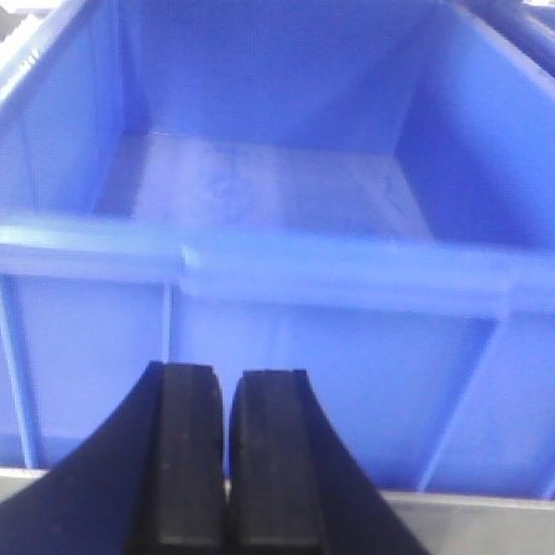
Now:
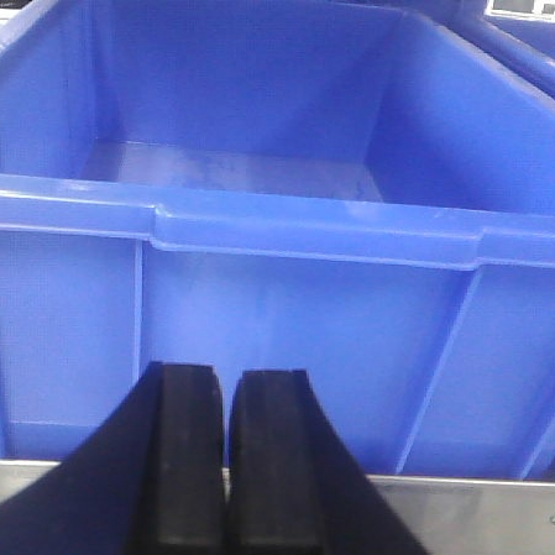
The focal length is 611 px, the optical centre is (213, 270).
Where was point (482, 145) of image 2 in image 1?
[516, 153]
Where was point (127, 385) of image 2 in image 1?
hidden
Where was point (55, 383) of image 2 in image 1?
[85, 404]
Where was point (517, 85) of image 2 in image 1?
[554, 95]
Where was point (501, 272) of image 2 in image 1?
[529, 313]
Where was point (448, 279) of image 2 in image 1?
[474, 319]
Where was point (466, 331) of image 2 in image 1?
[492, 365]
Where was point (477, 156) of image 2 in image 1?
[511, 164]
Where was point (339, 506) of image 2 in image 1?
on the gripper
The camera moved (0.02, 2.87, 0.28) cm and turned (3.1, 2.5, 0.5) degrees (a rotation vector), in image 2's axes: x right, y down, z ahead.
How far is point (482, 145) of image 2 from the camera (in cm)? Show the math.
Match in image 1: (516, 153)
Lens distortion: small
With the camera's turn undone = (516, 153) rotated by (-3.1, -2.5, -0.5) degrees = (480, 187)
Parallax in y = 187 - 145 = 42 px
Pixels from centre = 187 - 270 = -83 px
Depth = (focal length * move down - pixels from centre * move ahead) / parallax = (611 * 2.87 - (-83) * 0.28) / 42 = (1753.57 - (-23.24)) / 42 = 1776.81 / 42 = 42.3 cm
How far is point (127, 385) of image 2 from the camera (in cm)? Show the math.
Match in image 1: hidden, so can't triangulate
Depth by eye ≈ 29.1 cm
